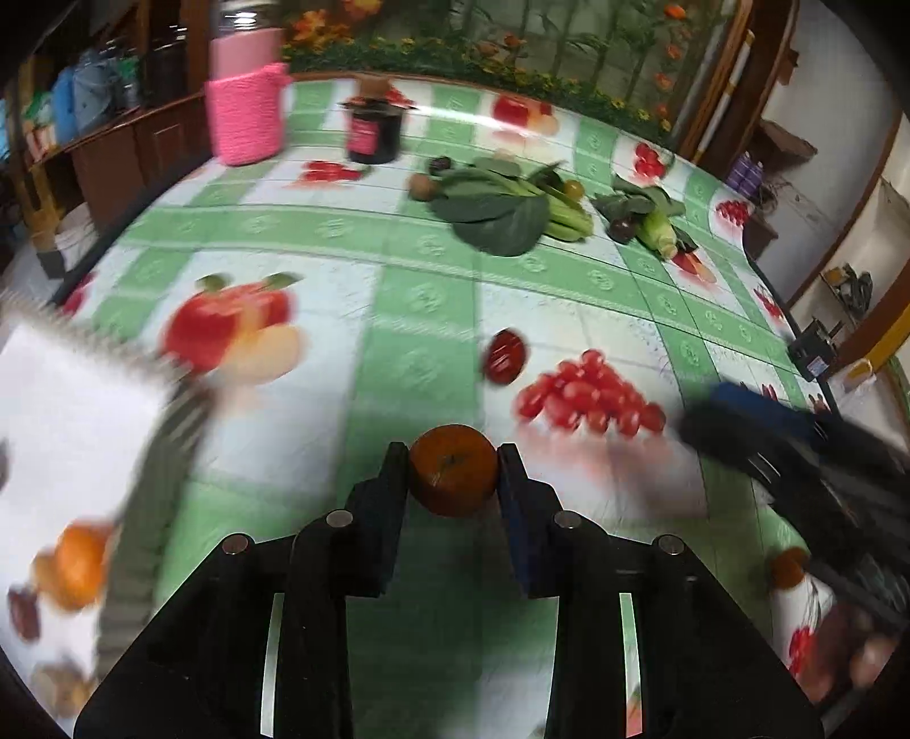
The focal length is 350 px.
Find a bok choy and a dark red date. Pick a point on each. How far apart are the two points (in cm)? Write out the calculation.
Bok choy: pixel (659, 236), depth ≈ 28.5 cm
Dark red date: pixel (504, 357), depth ≈ 16.2 cm
Difference in the image plane ≈ 22.2 cm
Depth difference = 28.5 - 16.2 = 12.3 cm
Straight-line distance = sqrt(difference in the image plane^2 + depth difference^2) = sqrt(22.2^2 + 12.3^2) = 25.4 cm
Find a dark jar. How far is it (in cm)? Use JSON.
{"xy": [373, 128], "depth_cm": 26.3}
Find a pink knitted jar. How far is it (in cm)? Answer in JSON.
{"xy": [245, 108], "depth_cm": 21.7}
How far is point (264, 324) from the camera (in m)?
0.163
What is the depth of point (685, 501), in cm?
14.9
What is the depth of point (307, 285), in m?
0.184
